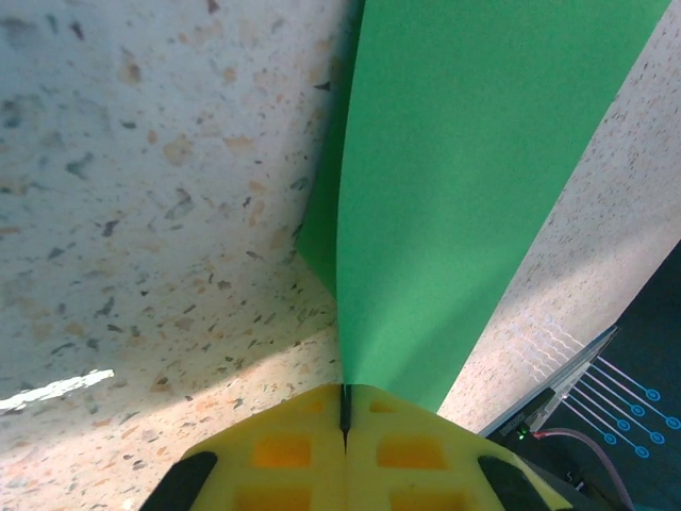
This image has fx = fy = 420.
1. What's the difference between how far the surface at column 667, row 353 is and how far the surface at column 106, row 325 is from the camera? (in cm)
52.1 centimeters
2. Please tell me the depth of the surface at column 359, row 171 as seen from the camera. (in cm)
7.9 centimeters
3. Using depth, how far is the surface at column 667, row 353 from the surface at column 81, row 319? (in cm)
74.2 centimeters
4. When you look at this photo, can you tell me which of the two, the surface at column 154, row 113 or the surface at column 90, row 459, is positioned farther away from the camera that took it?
the surface at column 90, row 459
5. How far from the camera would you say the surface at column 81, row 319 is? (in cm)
6.2 centimeters
